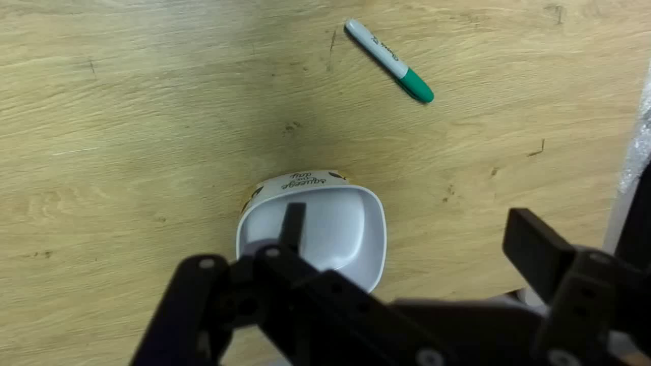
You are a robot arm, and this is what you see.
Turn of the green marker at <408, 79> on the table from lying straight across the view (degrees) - 39°
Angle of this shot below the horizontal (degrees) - 62°
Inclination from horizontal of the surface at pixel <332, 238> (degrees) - 2°
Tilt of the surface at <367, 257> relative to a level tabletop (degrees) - 76°
